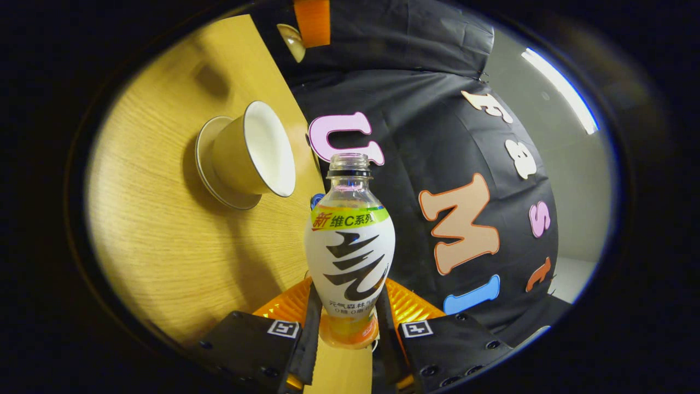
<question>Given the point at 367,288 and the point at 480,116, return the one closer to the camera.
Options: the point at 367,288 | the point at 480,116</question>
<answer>the point at 367,288</answer>
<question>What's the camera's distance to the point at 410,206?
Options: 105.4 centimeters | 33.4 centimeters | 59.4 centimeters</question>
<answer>59.4 centimeters</answer>
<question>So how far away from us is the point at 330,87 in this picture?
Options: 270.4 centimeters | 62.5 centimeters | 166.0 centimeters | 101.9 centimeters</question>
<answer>62.5 centimeters</answer>
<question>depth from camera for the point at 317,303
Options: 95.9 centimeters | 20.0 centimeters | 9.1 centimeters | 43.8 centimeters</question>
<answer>9.1 centimeters</answer>
